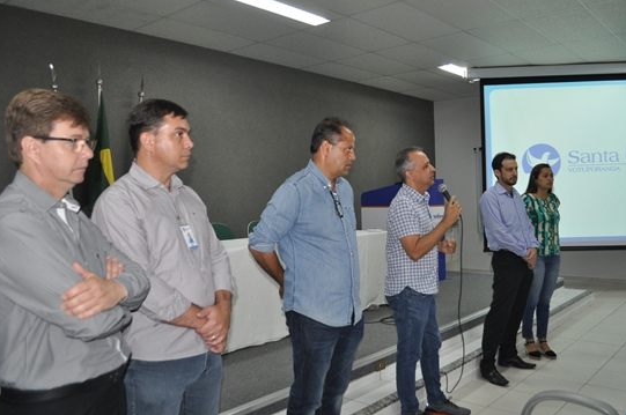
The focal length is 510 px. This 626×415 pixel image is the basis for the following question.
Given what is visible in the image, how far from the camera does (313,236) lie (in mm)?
2058

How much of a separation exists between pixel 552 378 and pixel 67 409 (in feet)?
11.5

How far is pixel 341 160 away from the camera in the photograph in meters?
2.12

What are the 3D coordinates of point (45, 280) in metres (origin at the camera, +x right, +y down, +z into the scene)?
(-0.59, 0.16, 1.12)

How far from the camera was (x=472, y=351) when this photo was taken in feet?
13.0

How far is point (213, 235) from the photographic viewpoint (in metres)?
1.85

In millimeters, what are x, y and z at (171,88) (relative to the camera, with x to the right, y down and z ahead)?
(-1434, -1212, 5167)

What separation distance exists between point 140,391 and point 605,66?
682cm

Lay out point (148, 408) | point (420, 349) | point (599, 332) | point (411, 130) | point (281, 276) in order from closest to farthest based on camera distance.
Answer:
point (148, 408)
point (281, 276)
point (420, 349)
point (599, 332)
point (411, 130)

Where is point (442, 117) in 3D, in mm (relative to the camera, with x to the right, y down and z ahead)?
(2272, -1583, 8867)

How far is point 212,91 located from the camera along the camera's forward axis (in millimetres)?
5530

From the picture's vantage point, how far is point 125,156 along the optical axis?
4.81 m

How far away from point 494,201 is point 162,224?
277cm

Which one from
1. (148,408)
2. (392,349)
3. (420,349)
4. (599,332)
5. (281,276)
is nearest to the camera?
(148,408)

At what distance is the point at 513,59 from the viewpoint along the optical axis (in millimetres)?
6125

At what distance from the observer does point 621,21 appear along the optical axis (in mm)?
4753

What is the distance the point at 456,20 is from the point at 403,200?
276 cm

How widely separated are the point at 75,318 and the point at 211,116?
4594 mm

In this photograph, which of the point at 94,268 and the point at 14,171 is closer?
the point at 94,268

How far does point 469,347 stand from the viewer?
414cm

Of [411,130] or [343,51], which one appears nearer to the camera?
[343,51]

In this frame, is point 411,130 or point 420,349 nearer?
point 420,349

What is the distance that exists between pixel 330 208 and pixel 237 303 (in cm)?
167
